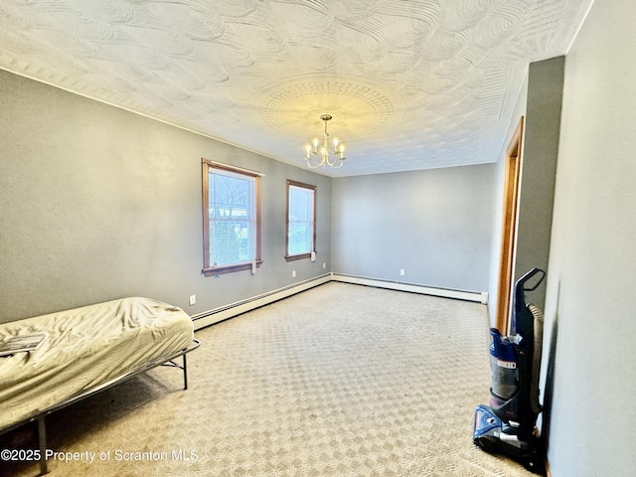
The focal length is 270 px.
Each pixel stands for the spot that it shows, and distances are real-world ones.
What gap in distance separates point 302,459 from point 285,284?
3336 mm

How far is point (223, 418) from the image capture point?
1825 millimetres

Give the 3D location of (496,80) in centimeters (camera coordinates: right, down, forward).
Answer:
(131, -116, 196)

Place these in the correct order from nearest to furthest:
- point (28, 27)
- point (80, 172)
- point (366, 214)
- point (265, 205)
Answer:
1. point (28, 27)
2. point (80, 172)
3. point (265, 205)
4. point (366, 214)

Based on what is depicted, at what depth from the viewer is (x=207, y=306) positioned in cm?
344

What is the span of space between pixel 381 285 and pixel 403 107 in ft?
12.7

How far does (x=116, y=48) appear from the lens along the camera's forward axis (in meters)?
1.66

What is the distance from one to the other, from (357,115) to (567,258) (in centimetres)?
200

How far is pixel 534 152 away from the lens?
1688mm

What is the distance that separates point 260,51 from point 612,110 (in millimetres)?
1718

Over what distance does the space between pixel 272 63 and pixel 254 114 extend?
3.05ft

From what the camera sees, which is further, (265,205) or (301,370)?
(265,205)

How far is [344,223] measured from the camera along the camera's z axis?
5945 millimetres

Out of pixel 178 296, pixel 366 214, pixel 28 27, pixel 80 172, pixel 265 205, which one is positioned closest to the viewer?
pixel 28 27

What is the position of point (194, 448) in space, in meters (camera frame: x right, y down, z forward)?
(-0.73, 1.25, 1.58)

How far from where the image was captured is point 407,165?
477 cm

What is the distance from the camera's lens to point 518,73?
1839mm

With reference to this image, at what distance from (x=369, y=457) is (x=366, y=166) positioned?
4282 millimetres

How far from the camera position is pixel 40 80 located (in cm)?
206

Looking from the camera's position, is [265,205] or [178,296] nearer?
[178,296]

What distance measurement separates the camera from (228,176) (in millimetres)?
3701

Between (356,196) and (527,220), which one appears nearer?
(527,220)

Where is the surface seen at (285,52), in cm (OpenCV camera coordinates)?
(-20, -115, 165)
